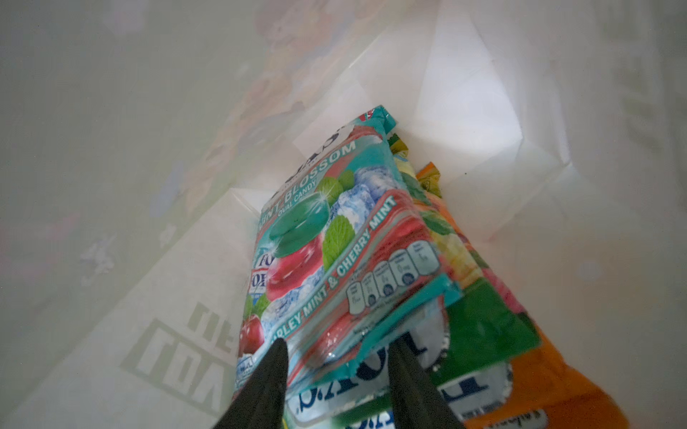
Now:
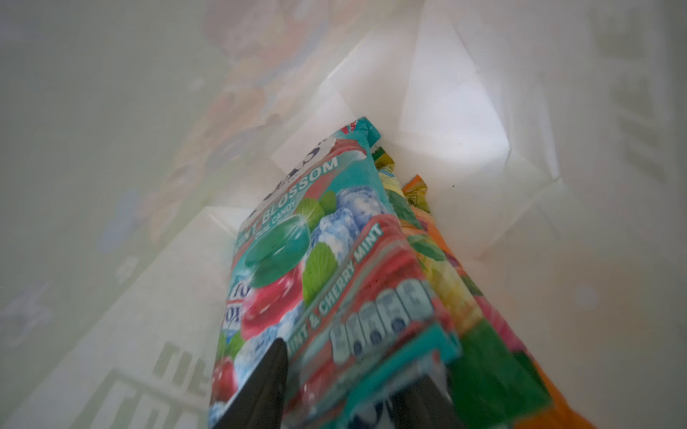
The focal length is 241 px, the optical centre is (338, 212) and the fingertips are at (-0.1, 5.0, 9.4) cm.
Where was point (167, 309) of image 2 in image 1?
[200, 275]
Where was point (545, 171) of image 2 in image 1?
[556, 156]
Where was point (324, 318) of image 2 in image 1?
[342, 279]
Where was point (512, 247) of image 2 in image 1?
[521, 229]
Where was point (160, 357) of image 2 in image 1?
[193, 314]
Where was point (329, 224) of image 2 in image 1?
[347, 199]
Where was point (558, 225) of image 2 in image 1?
[567, 207]
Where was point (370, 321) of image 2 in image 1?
[383, 277]
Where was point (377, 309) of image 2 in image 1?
[390, 266]
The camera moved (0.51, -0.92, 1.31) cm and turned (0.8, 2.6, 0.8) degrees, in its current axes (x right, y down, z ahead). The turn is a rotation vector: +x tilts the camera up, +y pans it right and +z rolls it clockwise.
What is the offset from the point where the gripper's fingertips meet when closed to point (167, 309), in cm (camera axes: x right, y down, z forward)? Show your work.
In image 1: (200, 275)
Lens distortion: small, but non-square pixels can throw off triangulation
Estimated depth: about 14.4 cm
Right of the camera: about -10.2 cm
Down from the camera: about 5.4 cm
Offset = (right, down, depth) - fingertips = (-10.2, 5.4, 14.4) - (-0.1, 5.0, 9.4) = (-10.1, 0.4, 5.0) cm
Would the fingertips close on that exact spot? no
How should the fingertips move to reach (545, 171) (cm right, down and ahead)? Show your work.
In image 1: (556, 156)
Lens distortion: small, but non-square pixels can throw off triangulation
Estimated depth: about 14.9 cm
Right of the camera: about 12.9 cm
Down from the camera: about -2.4 cm
Offset = (right, down, depth) - fingertips = (12.9, -2.4, 14.9) - (-0.1, 5.0, 9.4) = (13.0, -7.4, 5.5) cm
Would the fingertips close on that exact spot? no
